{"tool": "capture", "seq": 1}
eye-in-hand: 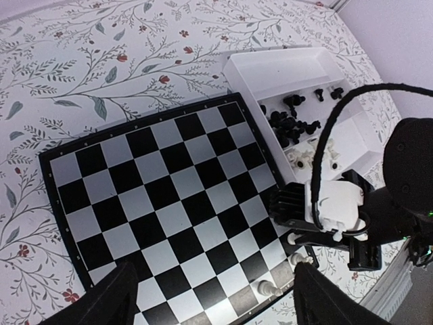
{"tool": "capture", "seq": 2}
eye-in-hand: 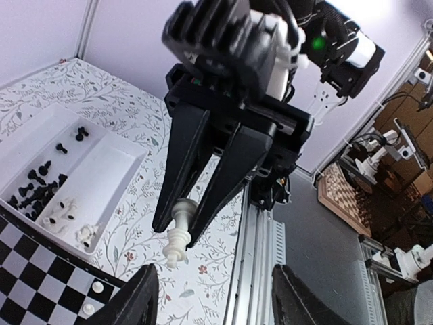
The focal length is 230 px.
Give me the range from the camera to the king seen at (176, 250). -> 116 mm
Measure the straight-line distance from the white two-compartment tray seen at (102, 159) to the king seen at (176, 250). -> 391 mm
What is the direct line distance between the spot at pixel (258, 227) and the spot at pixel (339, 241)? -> 331 mm
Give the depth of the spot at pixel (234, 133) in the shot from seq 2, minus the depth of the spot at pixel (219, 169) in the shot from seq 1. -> -151 mm
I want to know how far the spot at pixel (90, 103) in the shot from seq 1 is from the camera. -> 266 mm
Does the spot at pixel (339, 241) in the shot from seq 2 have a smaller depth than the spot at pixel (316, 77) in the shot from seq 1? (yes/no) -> no
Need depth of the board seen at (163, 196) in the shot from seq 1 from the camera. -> 249 mm
